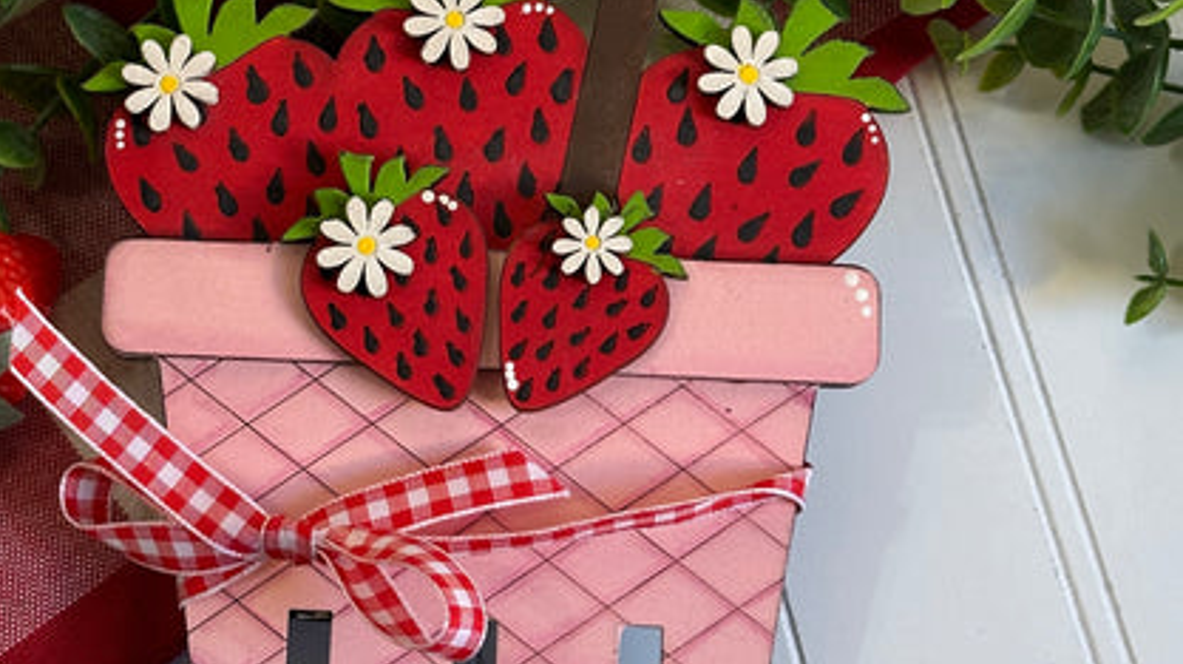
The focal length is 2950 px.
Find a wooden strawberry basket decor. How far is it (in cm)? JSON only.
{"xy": [492, 361], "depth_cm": 63.4}
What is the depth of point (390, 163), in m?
0.627
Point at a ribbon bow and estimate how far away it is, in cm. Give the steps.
Position in the image: (324, 532)
Opposite edges: (18, 378), (801, 503)
Span in the image = sqrt((801 - 18)^2 + (503 - 378)^2) = 793 px
True span: about 16.8 cm
Distance = focal length * true span / span in the image = 2950 * 16.8 / 793 = 62.5 cm
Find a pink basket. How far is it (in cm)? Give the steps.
Position in the image: (526, 591)
Opposite edges: (174, 432), (787, 546)
Span in the image = sqrt((787 - 174)^2 + (546 - 432)^2) = 624 px
True span: about 13.4 cm
Distance = focal length * true span / span in the image = 2950 * 13.4 / 624 = 63.3 cm
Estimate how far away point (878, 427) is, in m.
0.680
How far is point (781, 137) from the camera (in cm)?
62.7
